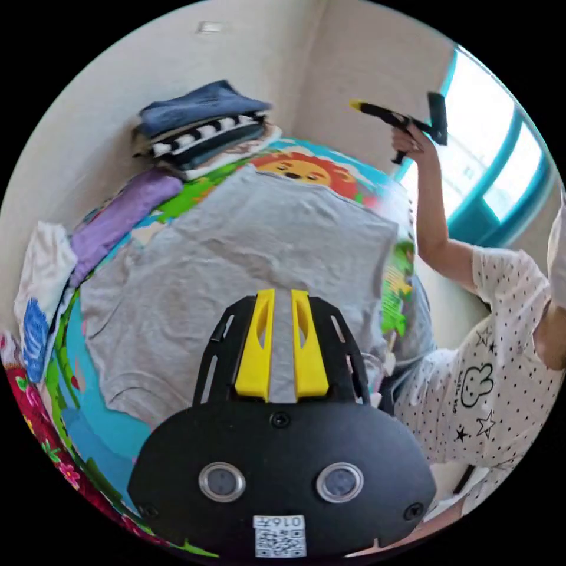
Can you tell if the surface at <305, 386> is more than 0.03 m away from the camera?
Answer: Yes
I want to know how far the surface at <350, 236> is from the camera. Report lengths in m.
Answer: 0.418 m
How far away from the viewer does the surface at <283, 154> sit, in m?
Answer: 0.659 m
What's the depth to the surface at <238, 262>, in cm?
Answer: 35.2 cm
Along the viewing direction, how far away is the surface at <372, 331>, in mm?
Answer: 313 mm
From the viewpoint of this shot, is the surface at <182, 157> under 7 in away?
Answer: No
